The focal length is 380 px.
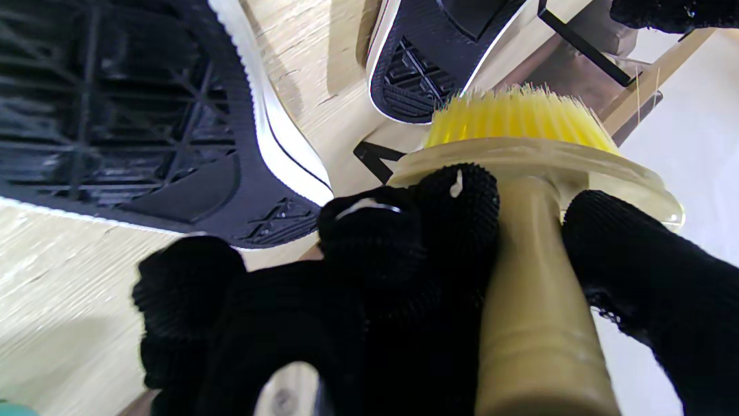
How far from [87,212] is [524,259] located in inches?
5.22

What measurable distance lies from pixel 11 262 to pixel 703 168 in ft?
2.49

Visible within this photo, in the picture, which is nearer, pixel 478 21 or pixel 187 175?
pixel 187 175

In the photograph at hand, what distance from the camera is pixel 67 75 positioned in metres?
0.08

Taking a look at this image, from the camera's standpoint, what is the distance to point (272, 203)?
0.585ft

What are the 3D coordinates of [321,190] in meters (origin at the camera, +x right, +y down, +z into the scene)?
(-0.025, -0.010, 0.207)

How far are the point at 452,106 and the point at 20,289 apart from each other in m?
0.22

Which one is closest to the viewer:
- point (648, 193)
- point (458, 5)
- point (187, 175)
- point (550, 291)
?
point (550, 291)

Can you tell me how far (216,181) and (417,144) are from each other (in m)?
0.41

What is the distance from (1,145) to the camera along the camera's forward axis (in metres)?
0.09

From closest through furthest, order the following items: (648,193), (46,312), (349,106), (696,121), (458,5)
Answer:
(648,193) < (458,5) < (46,312) < (349,106) < (696,121)

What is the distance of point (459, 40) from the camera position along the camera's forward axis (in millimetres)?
194

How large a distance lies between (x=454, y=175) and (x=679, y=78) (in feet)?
2.44

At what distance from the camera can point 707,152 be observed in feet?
1.77

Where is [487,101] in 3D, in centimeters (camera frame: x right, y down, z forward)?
(4.0, -3.5, 12.2)

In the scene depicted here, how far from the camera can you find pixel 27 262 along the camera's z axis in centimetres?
18.5

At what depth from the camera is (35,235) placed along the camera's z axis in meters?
0.18

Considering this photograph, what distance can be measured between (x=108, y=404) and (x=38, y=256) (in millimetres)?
305

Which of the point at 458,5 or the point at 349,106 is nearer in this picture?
the point at 458,5

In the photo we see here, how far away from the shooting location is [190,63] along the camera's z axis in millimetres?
92

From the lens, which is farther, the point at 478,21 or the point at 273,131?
the point at 478,21

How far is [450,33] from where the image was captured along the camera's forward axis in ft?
0.63

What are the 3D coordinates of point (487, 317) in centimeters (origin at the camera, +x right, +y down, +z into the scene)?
(2.1, 1.9, 6.5)
